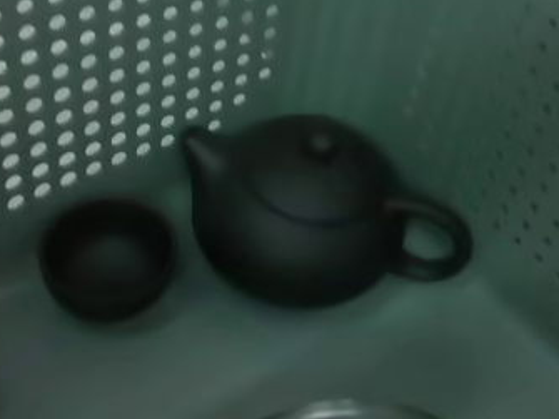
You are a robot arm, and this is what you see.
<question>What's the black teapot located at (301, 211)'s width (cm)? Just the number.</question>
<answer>8.6</answer>
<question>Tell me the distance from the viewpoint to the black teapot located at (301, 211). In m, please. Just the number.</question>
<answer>0.359</answer>
